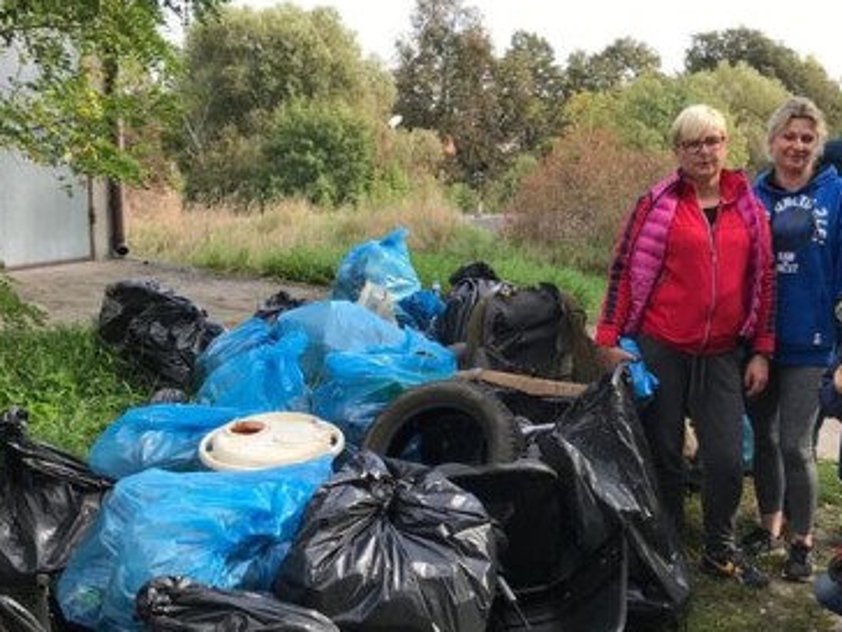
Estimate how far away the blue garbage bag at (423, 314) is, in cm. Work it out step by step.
Opposite edges: (396, 311), (444, 311)
Actual span ≈ 28.4 cm
Span in the image = 444 − 396 = 48 px
Focal length ≈ 1110 px
Distance = focal length × actual span ÷ span in the image = 1110 × 28.4 ÷ 48 = 656.8 cm
